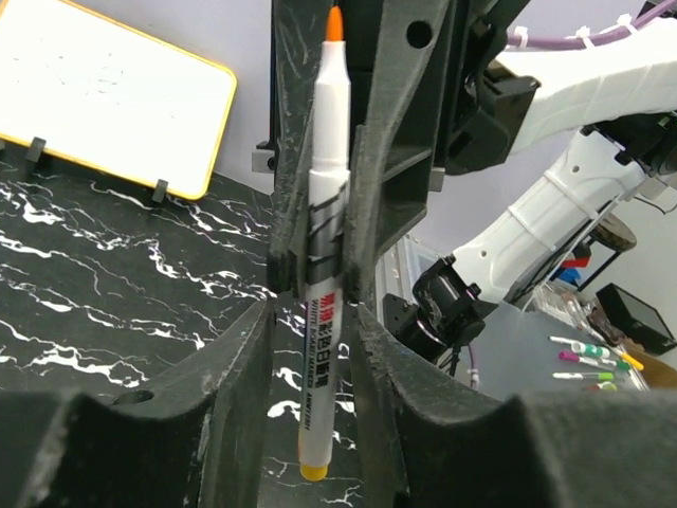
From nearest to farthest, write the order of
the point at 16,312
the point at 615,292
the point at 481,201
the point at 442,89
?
the point at 442,89, the point at 16,312, the point at 481,201, the point at 615,292

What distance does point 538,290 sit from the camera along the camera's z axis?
36.08 inches

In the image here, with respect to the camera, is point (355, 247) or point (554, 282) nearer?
point (355, 247)

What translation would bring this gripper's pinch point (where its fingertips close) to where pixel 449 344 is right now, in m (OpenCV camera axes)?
(0.137, 0.085, 0.388)

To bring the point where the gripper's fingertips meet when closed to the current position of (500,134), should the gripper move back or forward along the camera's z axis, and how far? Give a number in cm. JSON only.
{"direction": "forward", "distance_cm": 13.5}

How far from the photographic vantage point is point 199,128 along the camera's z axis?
2.030 ft

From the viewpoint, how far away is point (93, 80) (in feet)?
1.87

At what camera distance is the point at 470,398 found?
7.5 cm

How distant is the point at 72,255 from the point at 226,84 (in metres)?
0.33

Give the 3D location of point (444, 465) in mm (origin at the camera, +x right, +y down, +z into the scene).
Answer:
(14, 28, 61)

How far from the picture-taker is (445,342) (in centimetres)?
53.7

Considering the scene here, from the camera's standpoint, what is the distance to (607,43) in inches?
13.32

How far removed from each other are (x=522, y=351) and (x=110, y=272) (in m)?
0.62

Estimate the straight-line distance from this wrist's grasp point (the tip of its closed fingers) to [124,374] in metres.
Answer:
0.33

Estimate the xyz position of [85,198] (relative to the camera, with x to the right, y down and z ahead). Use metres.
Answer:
(-0.308, -0.068, 0.539)

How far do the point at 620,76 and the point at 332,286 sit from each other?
32.1 centimetres

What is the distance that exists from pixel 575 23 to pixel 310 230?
26.51 inches

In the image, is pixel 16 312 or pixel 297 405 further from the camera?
pixel 297 405

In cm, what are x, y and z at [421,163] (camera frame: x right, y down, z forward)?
(3.0, -3.3, 16.8)

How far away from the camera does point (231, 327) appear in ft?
0.39

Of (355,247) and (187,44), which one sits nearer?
(355,247)

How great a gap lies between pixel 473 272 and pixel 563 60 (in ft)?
0.81

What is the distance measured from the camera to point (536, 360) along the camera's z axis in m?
0.75

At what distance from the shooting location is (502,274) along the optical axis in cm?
50.1

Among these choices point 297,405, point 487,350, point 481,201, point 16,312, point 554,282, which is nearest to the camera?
point 16,312

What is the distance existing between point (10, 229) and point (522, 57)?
1.632 feet

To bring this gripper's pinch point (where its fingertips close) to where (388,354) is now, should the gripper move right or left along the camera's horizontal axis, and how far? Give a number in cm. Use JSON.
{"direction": "right", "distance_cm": 2.1}
